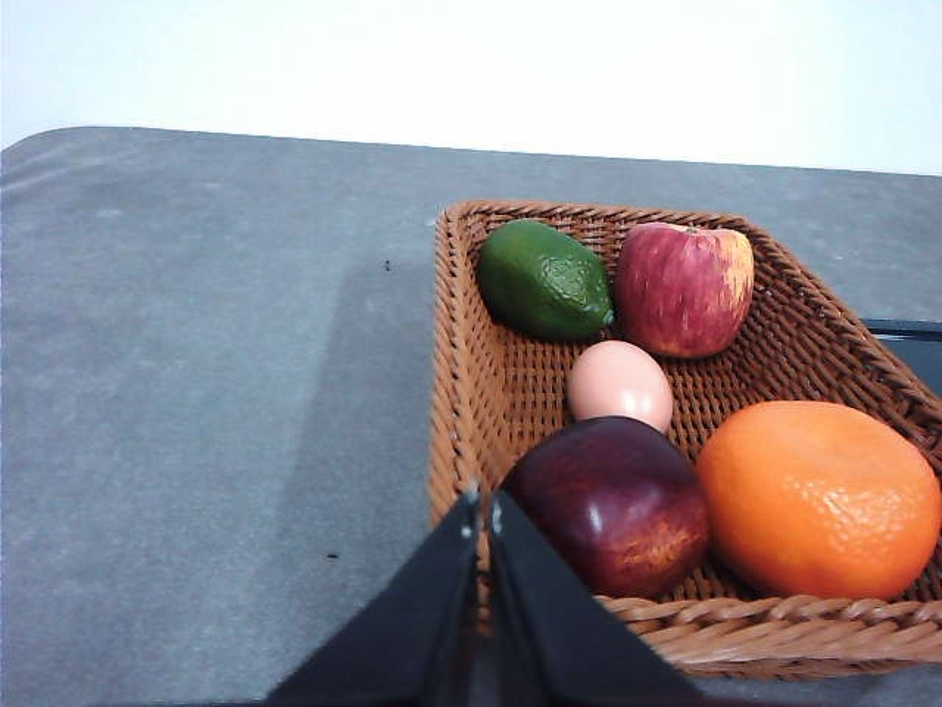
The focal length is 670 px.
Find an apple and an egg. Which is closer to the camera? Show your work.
Apple: pixel (685, 289), depth ~ 33.0 cm
Egg: pixel (618, 383), depth ~ 28.4 cm
Compare the depths: 28.4 < 33.0
Answer: egg
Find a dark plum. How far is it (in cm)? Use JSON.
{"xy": [617, 503], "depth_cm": 19.9}
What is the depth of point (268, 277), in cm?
43.8
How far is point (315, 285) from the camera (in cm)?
43.4
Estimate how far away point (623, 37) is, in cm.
64.9
